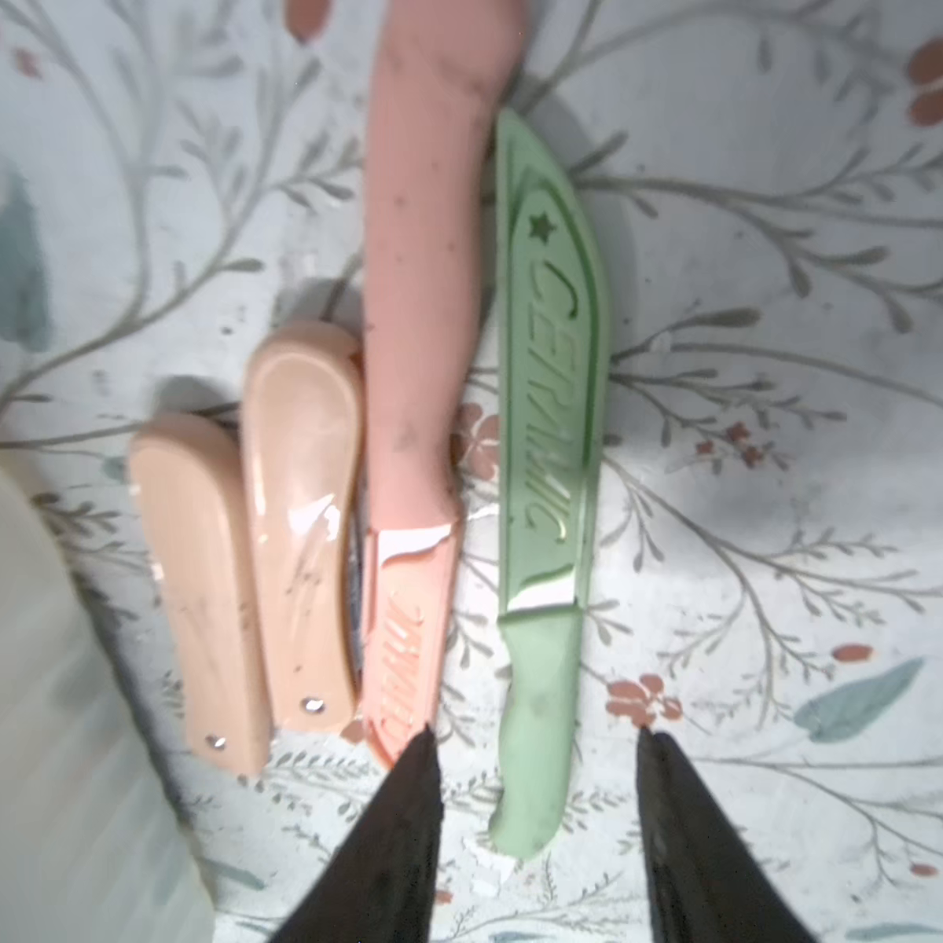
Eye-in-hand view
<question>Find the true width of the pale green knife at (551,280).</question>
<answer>1.9 cm.</answer>
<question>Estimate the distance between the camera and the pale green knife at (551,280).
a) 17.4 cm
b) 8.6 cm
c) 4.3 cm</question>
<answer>b</answer>
